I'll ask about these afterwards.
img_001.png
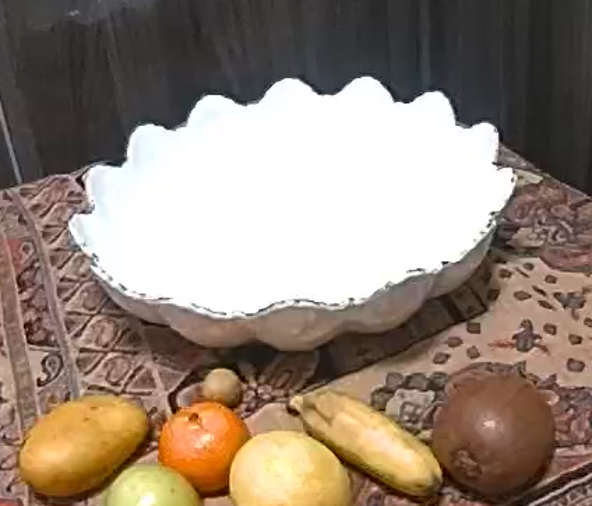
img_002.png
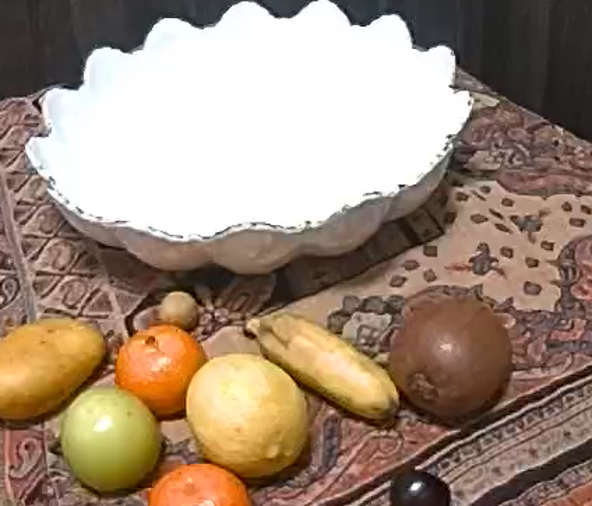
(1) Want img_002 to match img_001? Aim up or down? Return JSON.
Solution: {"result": "up"}
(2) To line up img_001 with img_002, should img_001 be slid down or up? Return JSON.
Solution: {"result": "up"}
